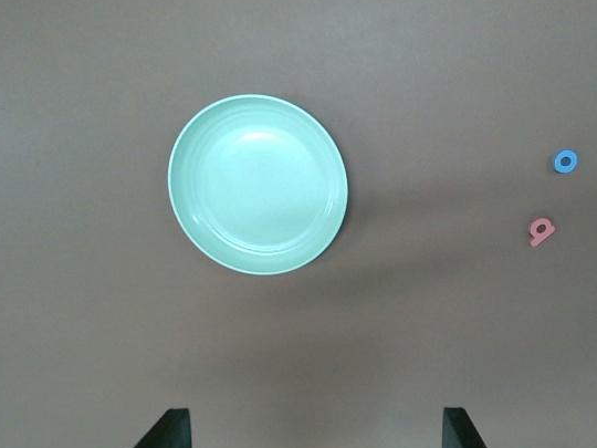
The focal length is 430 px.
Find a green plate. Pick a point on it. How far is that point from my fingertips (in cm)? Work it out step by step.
Where the fingertips would meet: at (318, 418), depth ≈ 16.4 cm
Green plate: at (259, 185), depth ≈ 48.5 cm
Ahead = object depth − fingertip depth = 48.5 − 16.4 = 32.1 cm
Right of the fingertips ≈ -8.7 cm
Down from the fingertips ≈ -14.2 cm
Straight-line distance = √(ahead² + right² + down²) = √(32.1² + (-8.7)² + (-14.2)²) = 36.2 cm
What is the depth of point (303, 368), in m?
0.56
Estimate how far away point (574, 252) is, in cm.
50.7
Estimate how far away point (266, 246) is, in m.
0.50
